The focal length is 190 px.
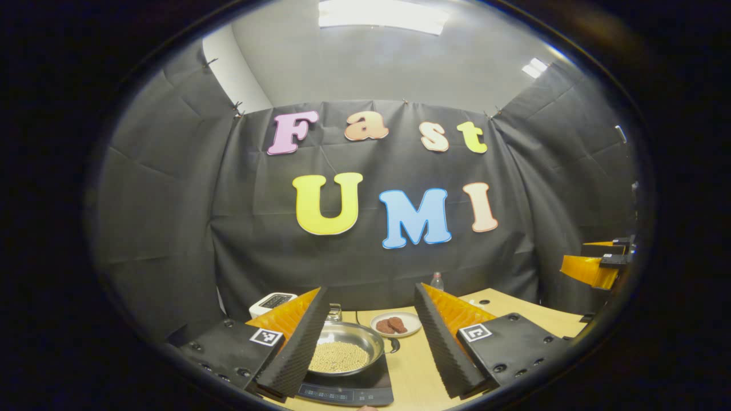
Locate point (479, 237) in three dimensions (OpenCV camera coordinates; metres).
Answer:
(0.606, 0.177, 0.831)

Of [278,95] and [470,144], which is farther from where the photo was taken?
[278,95]

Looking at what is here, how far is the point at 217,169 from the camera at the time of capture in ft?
2.717

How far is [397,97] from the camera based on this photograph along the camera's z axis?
2.144 meters

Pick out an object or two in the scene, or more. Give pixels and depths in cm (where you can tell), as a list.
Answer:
- steel pot (346,350)
- black induction cooktop (348,388)
- round plate (397,323): 58.3 cm

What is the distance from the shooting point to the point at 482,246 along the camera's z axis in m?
0.815

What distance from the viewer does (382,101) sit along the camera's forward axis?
100.6cm

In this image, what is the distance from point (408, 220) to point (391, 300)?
0.460m

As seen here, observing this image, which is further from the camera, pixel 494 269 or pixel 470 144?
pixel 470 144

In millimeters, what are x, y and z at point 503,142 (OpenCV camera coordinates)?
(966, -526, 933)

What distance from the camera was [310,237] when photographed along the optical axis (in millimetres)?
821

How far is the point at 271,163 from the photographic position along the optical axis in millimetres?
881

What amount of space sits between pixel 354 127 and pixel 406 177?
0.445 m

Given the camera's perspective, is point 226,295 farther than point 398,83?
No

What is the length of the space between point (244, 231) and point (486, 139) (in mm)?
1626

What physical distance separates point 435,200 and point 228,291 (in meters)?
1.285

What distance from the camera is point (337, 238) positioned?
829mm

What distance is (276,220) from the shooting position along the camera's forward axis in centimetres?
82.4
